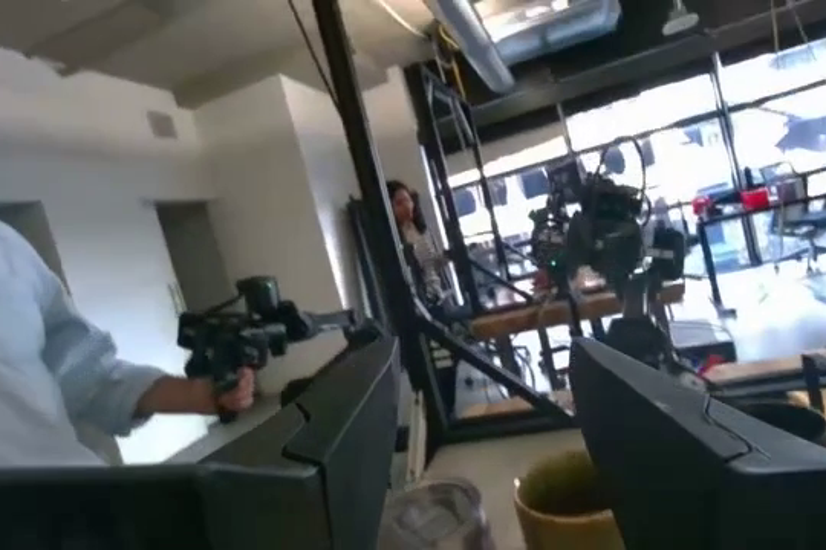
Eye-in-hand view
To center the brown mug seen at 546,498 on the gripper's axis, what sideways and vertical motion is required (cm)?
=> right 6.3 and down 23.7
How far ahead, along the approach direction, is the brown mug seen at 546,498 from the gripper fingers (cm)? Just the number.
=> 19.8
